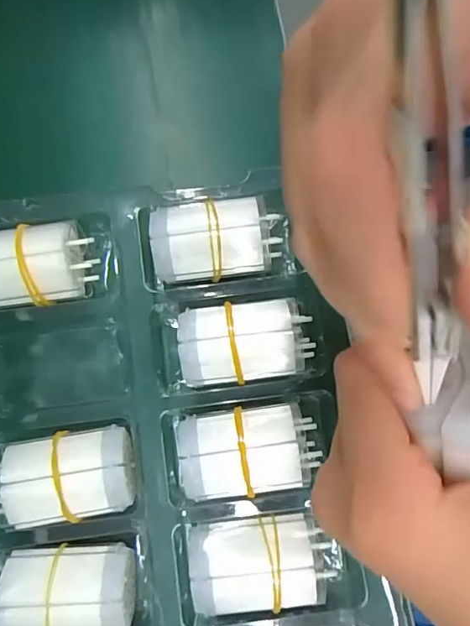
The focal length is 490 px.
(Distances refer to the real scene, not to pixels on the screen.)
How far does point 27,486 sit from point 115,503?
0.040 meters

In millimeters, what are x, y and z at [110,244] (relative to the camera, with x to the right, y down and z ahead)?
(-69, -37, 265)

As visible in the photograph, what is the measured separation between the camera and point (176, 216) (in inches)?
9.46

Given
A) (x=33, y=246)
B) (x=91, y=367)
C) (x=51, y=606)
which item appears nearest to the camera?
(x=51, y=606)

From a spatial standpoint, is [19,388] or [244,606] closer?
[244,606]

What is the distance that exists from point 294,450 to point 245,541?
0.155ft

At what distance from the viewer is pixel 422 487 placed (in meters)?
0.129

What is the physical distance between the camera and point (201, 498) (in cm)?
22.4

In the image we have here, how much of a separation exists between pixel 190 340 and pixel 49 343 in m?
0.087

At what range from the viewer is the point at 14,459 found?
0.722ft

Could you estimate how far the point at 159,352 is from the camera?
0.881 feet

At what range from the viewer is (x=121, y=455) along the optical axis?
0.225 meters

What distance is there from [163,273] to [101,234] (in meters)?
0.048

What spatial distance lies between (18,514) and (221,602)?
9.9 centimetres

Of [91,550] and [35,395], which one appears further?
[35,395]

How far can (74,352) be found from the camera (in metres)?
0.263

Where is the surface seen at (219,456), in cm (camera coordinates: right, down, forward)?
(-0.7, 6.5, 21.9)

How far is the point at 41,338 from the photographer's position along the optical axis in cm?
26.2

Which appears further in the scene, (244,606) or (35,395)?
(35,395)

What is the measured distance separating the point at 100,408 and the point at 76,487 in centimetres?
5.3

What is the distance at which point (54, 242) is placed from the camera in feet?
0.776

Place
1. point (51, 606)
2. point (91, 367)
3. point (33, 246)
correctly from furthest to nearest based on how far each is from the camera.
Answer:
point (91, 367) → point (33, 246) → point (51, 606)

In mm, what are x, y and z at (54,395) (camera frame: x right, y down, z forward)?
(-97, 44, 257)
